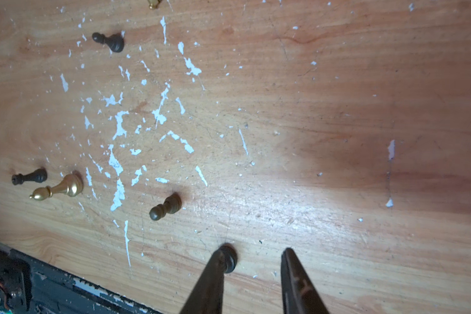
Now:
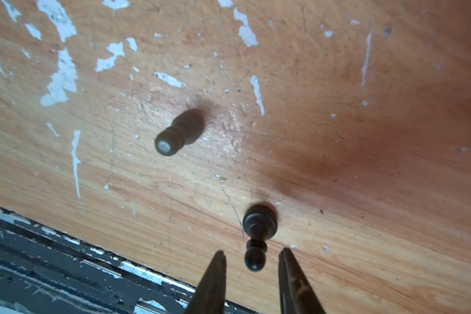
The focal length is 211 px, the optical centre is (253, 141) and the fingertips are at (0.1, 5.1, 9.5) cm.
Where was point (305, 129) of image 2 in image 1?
[230, 187]
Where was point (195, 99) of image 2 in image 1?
[174, 187]
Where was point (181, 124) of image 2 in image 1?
[166, 202]
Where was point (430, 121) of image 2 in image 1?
[291, 162]
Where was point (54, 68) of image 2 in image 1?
[115, 189]
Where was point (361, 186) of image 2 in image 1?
[275, 216]
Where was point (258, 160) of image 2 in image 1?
[213, 214]
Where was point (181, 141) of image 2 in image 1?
[162, 211]
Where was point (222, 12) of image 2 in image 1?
[176, 141]
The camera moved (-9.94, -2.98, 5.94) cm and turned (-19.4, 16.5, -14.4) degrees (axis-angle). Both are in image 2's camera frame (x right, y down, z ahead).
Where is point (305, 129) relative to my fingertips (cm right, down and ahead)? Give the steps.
In image 1: (230, 187)
Lens distortion: small
Without the rotation = (230, 187) rotated by (19.4, -16.5, 14.4) degrees = (163, 100)
Parallax in x = 163 - 305 = -142 px
Pixels from centre = 163 - 253 = -90 px
Depth = (focal length * move right - pixels from centre * move ahead) / parallax = (211 * (-9.94) - (-90) * 5.94) / (-142) = (-2097.34 - (-534.6)) / (-142) = -1562.74 / (-142) = 11.0 cm
Right of the camera = (x - centre x) * depth / focal length = (305 - 253) * 11.0 / 211 = 2.7 cm
Down from the camera = (y - centre y) * depth / focal length = (129 - 141) * 11.0 / 211 = -0.6 cm
Offset = (right, down, depth) - fingertips = (2.7, -0.6, 11.0) - (0.1, 5.1, 9.5) = (2.6, -5.7, 1.5) cm
Is that point where the fingertips would close? no
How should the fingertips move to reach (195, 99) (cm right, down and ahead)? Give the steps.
In image 1: (174, 187)
Lens distortion: small
Without the rotation = (174, 187) rotated by (19.4, -16.5, 14.4) degrees = (93, 83)
Parallax in x = 93 - 195 = -102 px
Pixels from centre = 93 - 253 = -160 px
Depth = (focal length * move right - pixels from centre * move ahead) / parallax = (211 * (-9.94) - (-160) * 5.94) / (-102) = (-2097.34 - (-950.4)) / (-102) = -1146.94 / (-102) = 11.2 cm
Right of the camera = (x - centre x) * depth / focal length = (195 - 253) * 11.2 / 211 = -3.1 cm
Down from the camera = (y - centre y) * depth / focal length = (99 - 141) * 11.2 / 211 = -2.2 cm
Offset = (right, down, depth) - fingertips = (-3.1, -2.2, 11.2) - (0.1, 5.1, 9.5) = (-3.2, -7.3, 1.7) cm
Is that point where the fingertips would close? no
